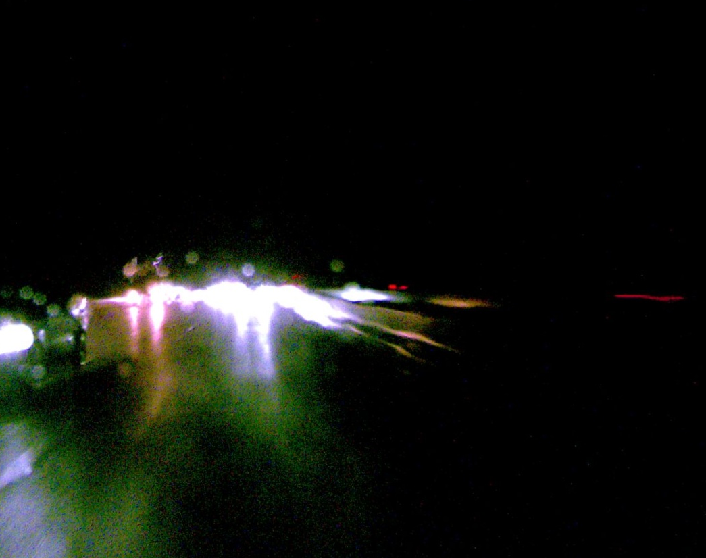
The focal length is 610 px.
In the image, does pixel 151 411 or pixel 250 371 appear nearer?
pixel 151 411

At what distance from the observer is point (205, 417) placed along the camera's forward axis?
747 cm

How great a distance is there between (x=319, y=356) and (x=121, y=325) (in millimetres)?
13239

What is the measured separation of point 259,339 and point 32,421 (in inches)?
406

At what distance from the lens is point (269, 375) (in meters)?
10.5

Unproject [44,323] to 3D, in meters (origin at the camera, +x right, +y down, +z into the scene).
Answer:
(-4.82, 0.70, 9.00)

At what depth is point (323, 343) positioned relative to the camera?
15894 mm

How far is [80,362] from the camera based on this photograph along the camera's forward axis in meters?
10.7

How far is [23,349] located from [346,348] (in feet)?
26.9

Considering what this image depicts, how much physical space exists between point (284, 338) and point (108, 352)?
512cm

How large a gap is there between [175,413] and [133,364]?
5.35 m

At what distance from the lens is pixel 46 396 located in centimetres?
861

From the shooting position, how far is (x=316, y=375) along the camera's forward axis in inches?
420

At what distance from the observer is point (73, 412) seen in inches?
299

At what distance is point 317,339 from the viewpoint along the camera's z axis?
1718 cm

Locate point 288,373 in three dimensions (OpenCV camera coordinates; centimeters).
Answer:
(-111, 166, 1082)

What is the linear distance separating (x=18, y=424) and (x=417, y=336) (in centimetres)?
731

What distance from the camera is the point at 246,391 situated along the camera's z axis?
9.22 m

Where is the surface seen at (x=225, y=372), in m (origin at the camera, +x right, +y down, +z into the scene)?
(-2.27, 1.68, 10.87)

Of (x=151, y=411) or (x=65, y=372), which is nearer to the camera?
(x=151, y=411)
